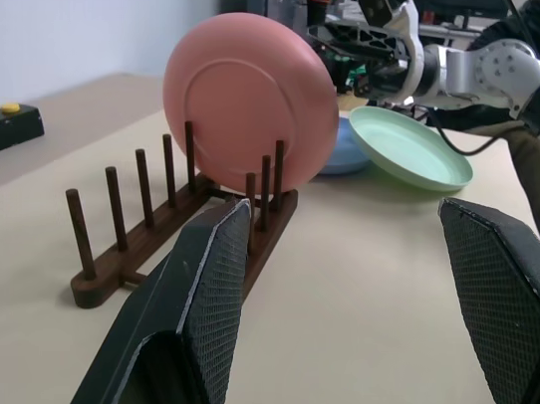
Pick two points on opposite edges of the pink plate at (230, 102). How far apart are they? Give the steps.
Real span: about 17.2 cm
Endpoints: (163, 102), (336, 102)
Apparent span = 336 - 163 = 173 px
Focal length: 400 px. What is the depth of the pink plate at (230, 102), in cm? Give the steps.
Distance = focal length * real span / apparent span = 400 * 17.2 / 173 = 39.8 cm
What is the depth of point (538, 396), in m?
0.063
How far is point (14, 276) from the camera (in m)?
0.318
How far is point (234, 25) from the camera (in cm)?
34.8
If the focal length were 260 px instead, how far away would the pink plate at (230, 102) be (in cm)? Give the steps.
Distance = focal length * real span / apparent span = 260 * 17.2 / 173 = 25.8 cm
